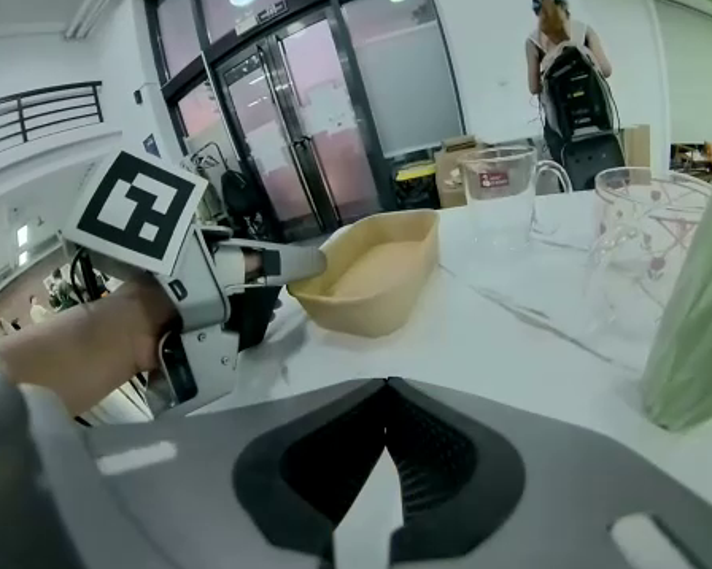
Distance, the surface at (x=210, y=359) to the surface at (x=285, y=104)?
A) 79.2 centimeters
B) 154.6 centimeters
C) 301.9 centimeters
D) 589.3 centimeters
-> C
Could you check which is nearer to the camera, the surface at (x=263, y=142) or the surface at (x=558, y=129)?
A) the surface at (x=558, y=129)
B) the surface at (x=263, y=142)
-> A
what depth is the surface at (x=285, y=104) at
A) 225.4 centimeters
B) 498.7 centimeters
C) 335.3 centimeters
-> A
Which lies at a shorter distance from the camera: the surface at (x=204, y=148) or the surface at (x=210, y=359)?
A) the surface at (x=210, y=359)
B) the surface at (x=204, y=148)
-> A
